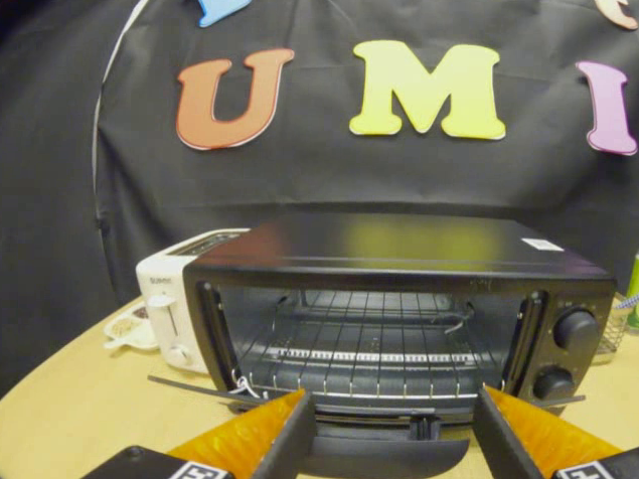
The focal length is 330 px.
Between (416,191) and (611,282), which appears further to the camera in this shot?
(416,191)

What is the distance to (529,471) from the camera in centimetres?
5.7

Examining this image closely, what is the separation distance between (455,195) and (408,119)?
7.64 inches

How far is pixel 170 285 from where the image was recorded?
35.4cm

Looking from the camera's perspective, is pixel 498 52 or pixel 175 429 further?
pixel 498 52

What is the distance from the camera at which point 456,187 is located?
57.1 cm

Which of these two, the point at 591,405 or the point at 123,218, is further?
the point at 123,218

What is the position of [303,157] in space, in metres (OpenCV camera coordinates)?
(-0.037, -0.181, 0.623)

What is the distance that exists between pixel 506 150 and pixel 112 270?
96.2 centimetres

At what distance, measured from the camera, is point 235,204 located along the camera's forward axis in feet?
2.146

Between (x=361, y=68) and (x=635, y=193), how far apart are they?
67.0 cm

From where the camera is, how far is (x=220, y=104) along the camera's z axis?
2.118 feet

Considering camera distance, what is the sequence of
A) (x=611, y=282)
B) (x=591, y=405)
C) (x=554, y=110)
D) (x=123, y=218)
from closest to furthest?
(x=611, y=282), (x=591, y=405), (x=554, y=110), (x=123, y=218)

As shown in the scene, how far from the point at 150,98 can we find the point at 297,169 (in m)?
0.480

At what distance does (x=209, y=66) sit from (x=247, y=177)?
35.2 centimetres

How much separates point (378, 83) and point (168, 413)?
0.719m

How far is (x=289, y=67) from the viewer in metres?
0.617

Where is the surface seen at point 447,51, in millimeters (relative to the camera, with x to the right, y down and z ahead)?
(231, -469, 553)

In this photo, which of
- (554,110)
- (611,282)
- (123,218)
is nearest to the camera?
(611,282)

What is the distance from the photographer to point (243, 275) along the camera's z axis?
9.15 inches

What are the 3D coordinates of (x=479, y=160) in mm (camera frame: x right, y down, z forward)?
(291, -182, 557)

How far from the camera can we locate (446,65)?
555mm

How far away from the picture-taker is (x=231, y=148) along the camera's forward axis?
647 mm
